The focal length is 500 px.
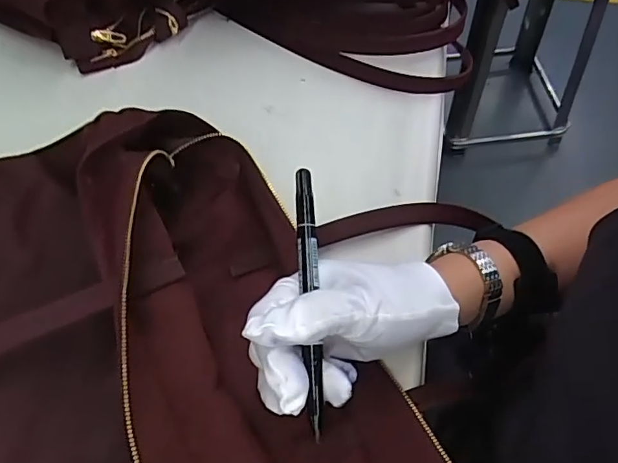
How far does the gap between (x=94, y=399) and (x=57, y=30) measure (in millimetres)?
348

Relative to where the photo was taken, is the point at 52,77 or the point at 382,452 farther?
the point at 52,77

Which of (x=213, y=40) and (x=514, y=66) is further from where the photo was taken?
(x=514, y=66)

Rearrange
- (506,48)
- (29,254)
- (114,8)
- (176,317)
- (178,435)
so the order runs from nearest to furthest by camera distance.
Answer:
(178,435), (176,317), (29,254), (114,8), (506,48)

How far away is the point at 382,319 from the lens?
251 millimetres

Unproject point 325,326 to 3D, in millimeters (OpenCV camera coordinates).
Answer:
(9, 45, 234)

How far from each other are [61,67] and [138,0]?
94 millimetres

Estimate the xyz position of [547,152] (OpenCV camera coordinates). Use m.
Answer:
(0.648, -0.214, 1.295)

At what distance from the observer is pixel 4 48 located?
1.728 ft

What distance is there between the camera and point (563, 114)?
3.993 ft

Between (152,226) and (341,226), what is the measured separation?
127 mm

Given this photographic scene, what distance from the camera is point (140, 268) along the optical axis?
30.3 centimetres

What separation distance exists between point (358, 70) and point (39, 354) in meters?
0.332

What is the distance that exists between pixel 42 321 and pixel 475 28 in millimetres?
855

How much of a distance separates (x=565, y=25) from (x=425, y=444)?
1435 mm

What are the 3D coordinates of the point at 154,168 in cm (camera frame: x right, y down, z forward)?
(-9.8, -4.0, 34.1)

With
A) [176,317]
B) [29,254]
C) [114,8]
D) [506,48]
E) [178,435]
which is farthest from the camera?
[506,48]

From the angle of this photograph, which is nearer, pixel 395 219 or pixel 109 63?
pixel 395 219

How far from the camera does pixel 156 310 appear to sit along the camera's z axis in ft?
0.967

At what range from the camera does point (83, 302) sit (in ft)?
0.956

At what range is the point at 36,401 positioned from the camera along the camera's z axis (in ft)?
0.915

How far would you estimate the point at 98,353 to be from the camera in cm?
28.9

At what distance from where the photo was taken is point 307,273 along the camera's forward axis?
0.256 meters
